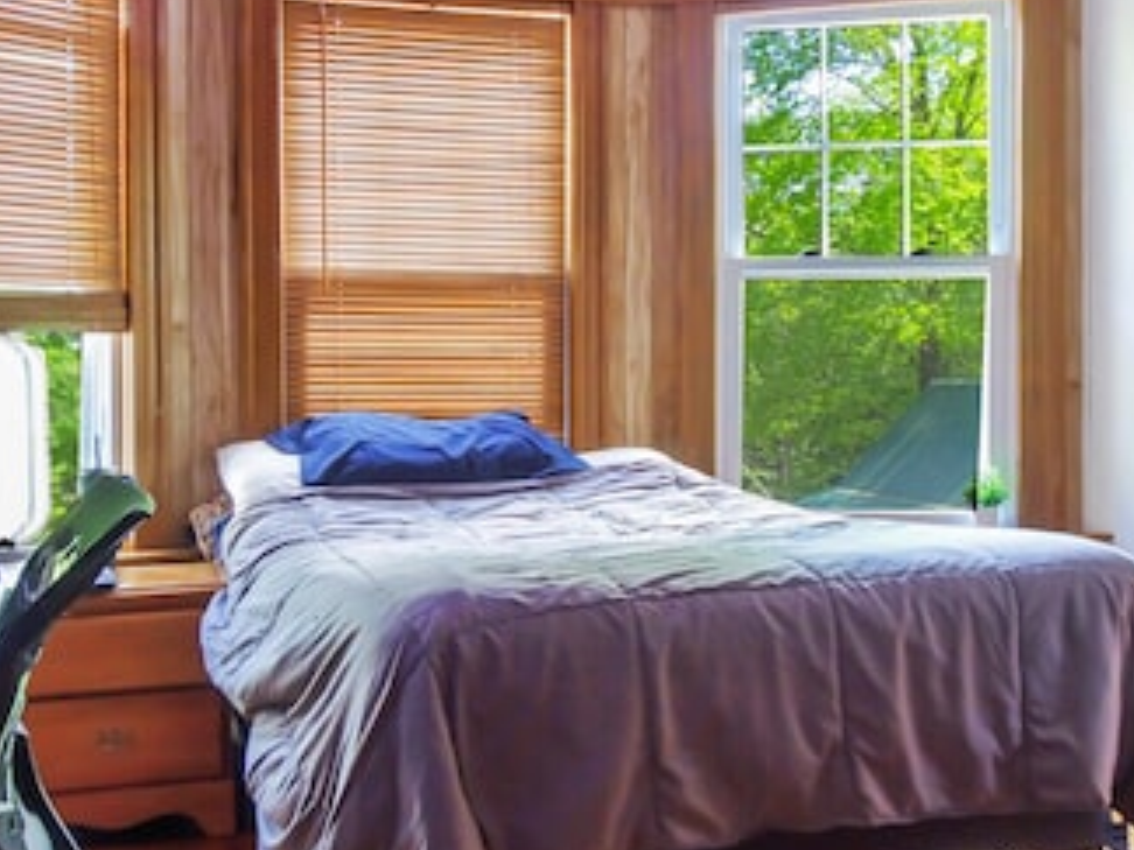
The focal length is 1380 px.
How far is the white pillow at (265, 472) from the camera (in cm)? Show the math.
Edges: (218, 483), (298, 460)
Real span: about 20.5 cm
Span in the image = sqrt((298 - 218)^2 + (483 - 460)^2) = 83 px
Distance = focal length * real span / span in the image = 1380 * 20.5 / 83 = 340.8 cm
